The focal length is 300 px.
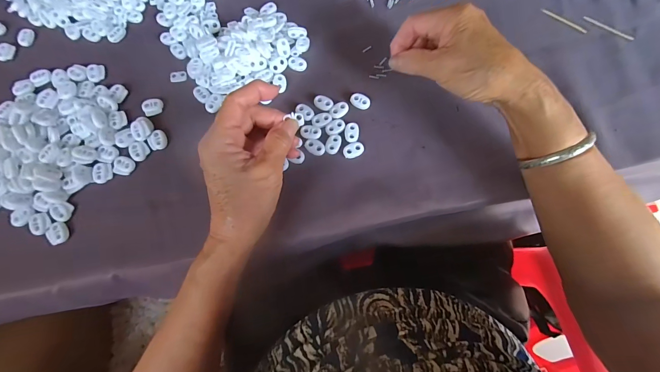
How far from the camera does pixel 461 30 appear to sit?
25.5 cm

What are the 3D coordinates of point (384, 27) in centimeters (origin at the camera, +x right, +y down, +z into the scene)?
(6.6, -19.2, 37.0)

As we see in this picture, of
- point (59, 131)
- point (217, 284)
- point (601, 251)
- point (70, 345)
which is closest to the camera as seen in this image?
point (217, 284)

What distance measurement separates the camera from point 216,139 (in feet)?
0.76

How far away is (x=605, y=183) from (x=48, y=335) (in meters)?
0.88

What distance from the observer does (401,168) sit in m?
0.32

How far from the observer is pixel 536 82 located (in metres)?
0.24

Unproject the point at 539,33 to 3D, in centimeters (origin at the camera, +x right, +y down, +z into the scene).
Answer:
(25.3, -18.4, 36.9)

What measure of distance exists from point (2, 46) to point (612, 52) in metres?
0.72

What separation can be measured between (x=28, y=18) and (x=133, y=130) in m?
0.22

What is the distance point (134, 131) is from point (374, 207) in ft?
0.89

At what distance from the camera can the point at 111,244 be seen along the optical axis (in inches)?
12.14

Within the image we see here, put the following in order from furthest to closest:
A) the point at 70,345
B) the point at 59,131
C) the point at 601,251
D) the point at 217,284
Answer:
the point at 70,345
the point at 59,131
the point at 601,251
the point at 217,284

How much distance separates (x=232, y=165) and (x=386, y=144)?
0.551 feet

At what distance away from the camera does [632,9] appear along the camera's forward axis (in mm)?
370

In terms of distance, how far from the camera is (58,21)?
1.228ft

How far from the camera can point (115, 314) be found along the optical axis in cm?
77.0

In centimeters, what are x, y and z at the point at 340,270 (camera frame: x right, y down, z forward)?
(1.4, 11.7, 42.6)

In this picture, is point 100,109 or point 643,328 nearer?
point 643,328

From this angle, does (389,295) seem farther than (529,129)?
Yes

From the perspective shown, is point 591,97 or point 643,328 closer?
point 643,328

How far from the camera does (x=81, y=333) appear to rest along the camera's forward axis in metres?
0.66

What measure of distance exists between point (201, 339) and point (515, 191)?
0.32 m
